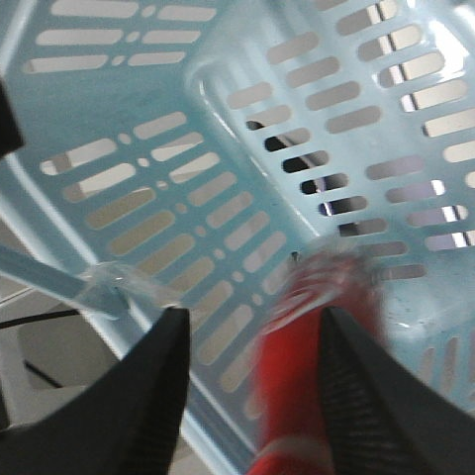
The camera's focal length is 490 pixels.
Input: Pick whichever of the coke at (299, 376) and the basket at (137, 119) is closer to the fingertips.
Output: The coke is the nearer one.
